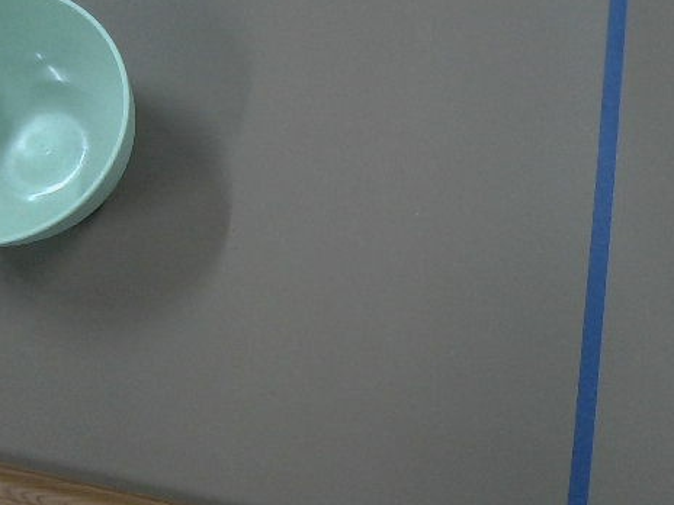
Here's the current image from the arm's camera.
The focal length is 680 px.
How far does the surface at column 339, row 467 lie from the point of view of this shot? Answer in a sentence. The surface at column 339, row 467 sits about 34.6 centimetres away.
How far into the scene is the surface at column 57, row 71, counting from the camera? Tell me briefly. 37.8 centimetres from the camera.
the surface at column 298, row 13 further than 60 centimetres from cam
(Y/N) N
Give me the range from the camera to the surface at column 561, row 318. Tell me briefly. 35.6 centimetres from the camera.
